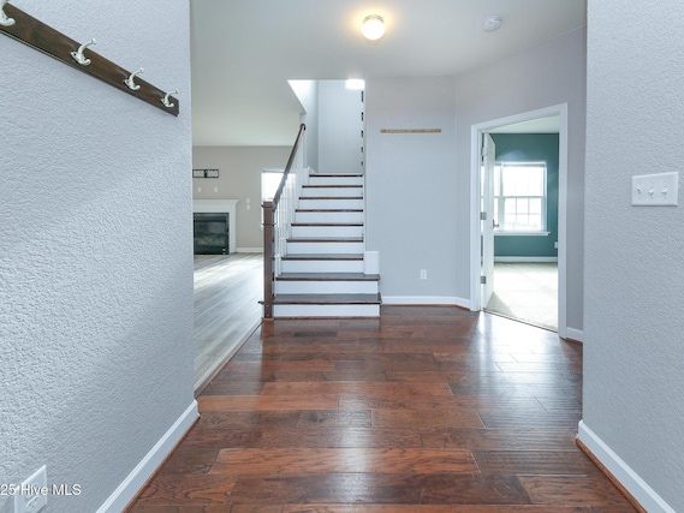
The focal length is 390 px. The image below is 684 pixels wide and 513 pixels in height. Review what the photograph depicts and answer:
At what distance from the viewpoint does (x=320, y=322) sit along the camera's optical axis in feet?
11.8

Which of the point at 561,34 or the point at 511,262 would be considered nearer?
the point at 561,34

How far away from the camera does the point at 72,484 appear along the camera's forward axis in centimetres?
107

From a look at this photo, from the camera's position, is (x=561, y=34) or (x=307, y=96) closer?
(x=561, y=34)

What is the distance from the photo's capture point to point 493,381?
2.23 meters

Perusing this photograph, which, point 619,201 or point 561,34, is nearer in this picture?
point 619,201

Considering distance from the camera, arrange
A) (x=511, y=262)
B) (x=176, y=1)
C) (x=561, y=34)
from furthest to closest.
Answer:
(x=511, y=262)
(x=561, y=34)
(x=176, y=1)

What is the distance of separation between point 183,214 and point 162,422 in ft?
2.80

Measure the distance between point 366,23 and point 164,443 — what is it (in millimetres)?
2895

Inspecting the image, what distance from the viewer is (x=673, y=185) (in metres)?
1.11

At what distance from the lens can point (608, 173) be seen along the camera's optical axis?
1.42 m

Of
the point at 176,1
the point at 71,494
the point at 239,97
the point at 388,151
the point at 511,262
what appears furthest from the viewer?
the point at 511,262

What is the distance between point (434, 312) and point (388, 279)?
64 cm

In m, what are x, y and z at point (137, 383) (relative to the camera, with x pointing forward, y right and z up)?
(1.38, -0.70, -0.44)

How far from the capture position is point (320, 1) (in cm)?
269

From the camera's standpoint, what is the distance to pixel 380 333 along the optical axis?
3.22 m

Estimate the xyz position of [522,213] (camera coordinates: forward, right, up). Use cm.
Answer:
(796, 372, 89)

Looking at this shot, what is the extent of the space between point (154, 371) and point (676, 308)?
5.72ft

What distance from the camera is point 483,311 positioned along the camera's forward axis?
393 centimetres

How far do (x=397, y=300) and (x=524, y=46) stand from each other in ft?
8.70

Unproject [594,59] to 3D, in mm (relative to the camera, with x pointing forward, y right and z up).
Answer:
(1482, 976, 761)

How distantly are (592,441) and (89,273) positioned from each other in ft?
6.16

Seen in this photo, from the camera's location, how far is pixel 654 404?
1202 millimetres
